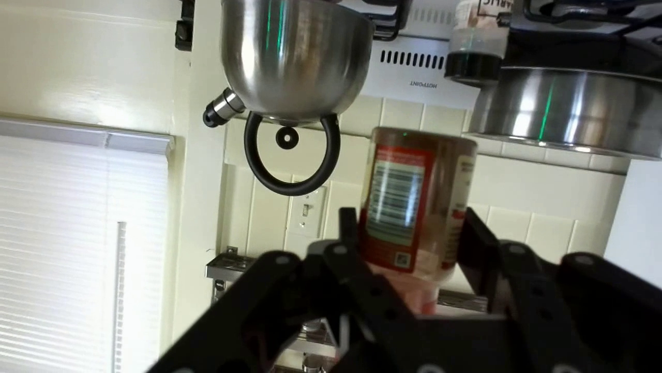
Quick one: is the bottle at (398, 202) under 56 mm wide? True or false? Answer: True
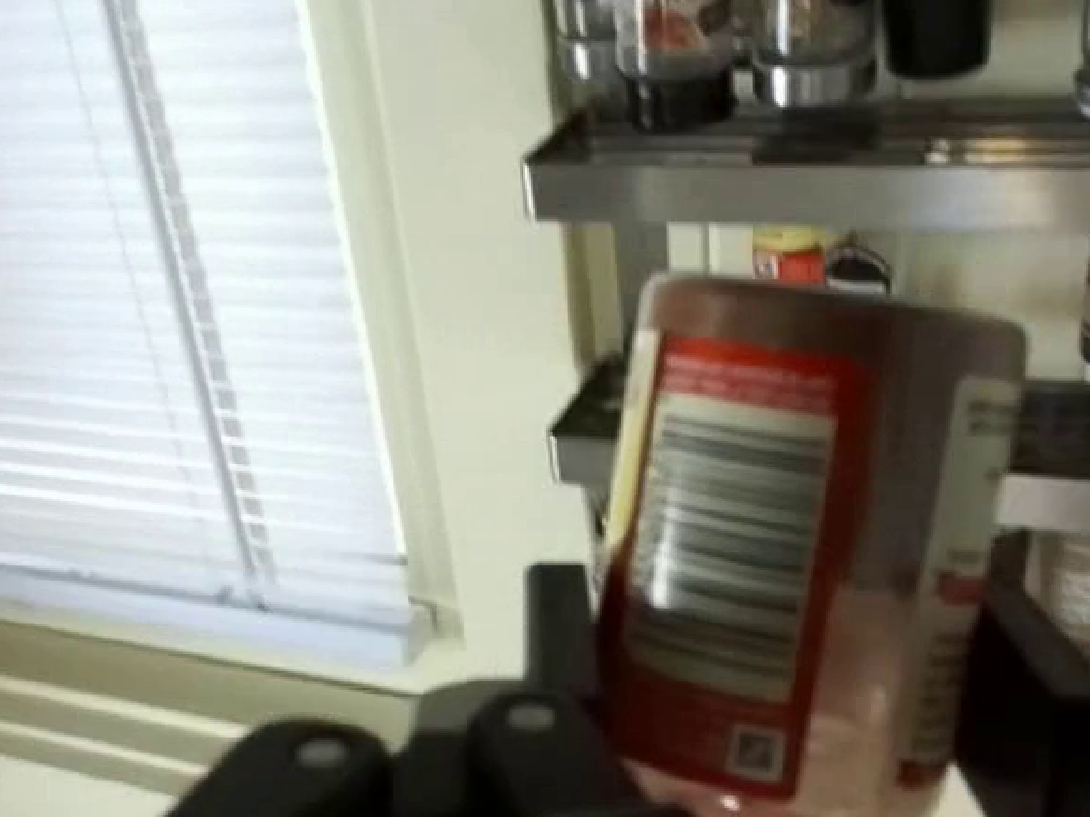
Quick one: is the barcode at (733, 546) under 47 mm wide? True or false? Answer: True
